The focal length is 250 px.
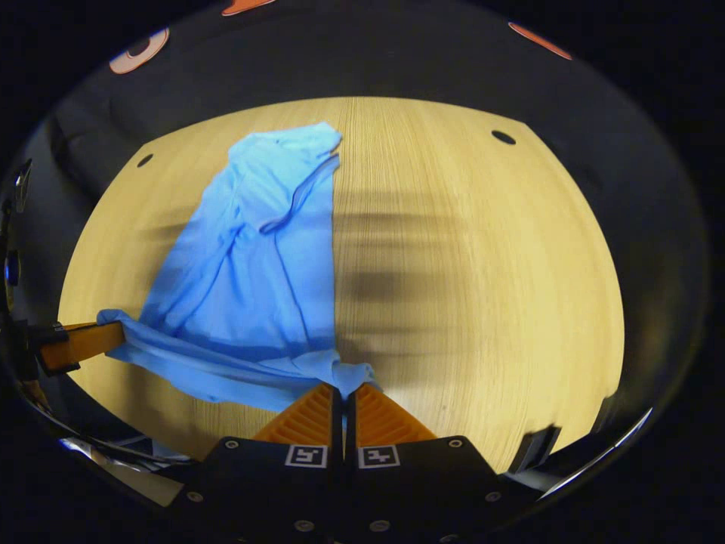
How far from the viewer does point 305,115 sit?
35.9 centimetres

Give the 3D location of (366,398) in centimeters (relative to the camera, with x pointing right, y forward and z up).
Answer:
(0.4, 11.5, -7.8)

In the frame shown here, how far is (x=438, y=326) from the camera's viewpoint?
204mm

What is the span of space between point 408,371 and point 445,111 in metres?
0.523

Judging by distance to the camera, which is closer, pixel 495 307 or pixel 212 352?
pixel 212 352

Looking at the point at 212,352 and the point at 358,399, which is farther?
the point at 212,352

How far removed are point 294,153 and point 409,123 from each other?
0.216m

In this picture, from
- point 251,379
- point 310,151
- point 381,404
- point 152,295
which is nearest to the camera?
point 381,404

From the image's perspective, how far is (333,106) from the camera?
0.370m

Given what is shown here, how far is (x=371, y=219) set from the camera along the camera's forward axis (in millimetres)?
252

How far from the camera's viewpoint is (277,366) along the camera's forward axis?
167 mm

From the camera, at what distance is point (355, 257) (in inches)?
9.20

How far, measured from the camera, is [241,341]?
186mm

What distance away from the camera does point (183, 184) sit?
293 mm

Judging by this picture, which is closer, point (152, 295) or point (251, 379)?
point (251, 379)

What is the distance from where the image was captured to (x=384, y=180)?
0.911 feet

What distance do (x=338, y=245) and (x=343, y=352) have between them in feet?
0.385

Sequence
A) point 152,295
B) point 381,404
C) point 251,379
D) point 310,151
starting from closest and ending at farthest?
point 381,404 → point 251,379 → point 152,295 → point 310,151

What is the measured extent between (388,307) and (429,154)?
259 millimetres

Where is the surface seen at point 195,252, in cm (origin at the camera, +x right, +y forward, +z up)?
(-18.2, 21.9, 2.6)

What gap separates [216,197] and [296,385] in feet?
0.868

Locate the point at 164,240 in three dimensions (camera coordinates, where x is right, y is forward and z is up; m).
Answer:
(-0.273, 0.249, 0.053)

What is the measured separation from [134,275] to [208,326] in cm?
19.8
